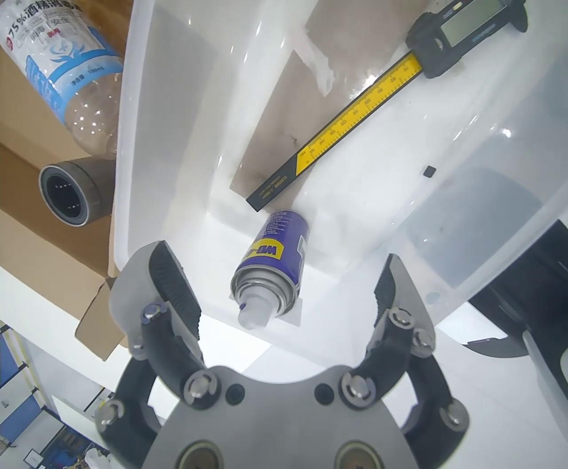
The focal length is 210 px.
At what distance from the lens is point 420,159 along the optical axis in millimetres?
162

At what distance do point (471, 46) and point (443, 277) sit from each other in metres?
0.143

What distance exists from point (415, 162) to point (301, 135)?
9.3cm

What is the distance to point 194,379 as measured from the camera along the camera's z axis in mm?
60

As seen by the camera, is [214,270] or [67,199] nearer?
[67,199]

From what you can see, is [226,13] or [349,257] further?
[349,257]

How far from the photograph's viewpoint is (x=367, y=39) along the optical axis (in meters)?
0.134

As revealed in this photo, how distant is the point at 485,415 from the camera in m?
1.236

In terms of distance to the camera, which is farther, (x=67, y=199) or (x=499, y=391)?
(x=499, y=391)

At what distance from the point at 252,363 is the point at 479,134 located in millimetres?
384

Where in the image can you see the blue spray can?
(270, 256)

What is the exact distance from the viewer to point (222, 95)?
167 millimetres

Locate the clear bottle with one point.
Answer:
[66, 76]

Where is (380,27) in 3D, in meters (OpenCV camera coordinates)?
(0.066, -0.143, 0.129)

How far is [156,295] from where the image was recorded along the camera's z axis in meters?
0.087

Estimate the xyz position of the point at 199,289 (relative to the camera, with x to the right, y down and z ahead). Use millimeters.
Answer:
(-105, 60, 278)

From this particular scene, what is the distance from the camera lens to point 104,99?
0.129m

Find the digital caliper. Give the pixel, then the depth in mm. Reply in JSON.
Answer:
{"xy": [355, 118], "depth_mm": 152}

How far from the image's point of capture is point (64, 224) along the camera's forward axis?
211 mm

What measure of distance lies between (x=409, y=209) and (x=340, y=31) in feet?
0.468
